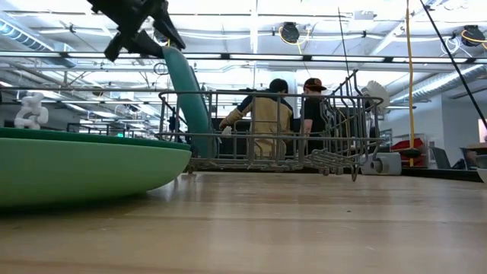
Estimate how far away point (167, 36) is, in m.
0.427
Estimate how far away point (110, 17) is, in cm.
39.6
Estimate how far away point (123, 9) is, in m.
0.387
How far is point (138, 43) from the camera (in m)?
0.435
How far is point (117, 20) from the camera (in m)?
0.398
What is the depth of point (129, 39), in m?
0.431
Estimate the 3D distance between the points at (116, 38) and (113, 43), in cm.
1.6
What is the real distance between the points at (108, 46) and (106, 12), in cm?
6.3
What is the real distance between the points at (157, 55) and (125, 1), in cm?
9.7
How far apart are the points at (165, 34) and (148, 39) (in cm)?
5.6
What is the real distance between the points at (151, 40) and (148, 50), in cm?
3.0
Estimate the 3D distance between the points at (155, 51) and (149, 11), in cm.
7.0
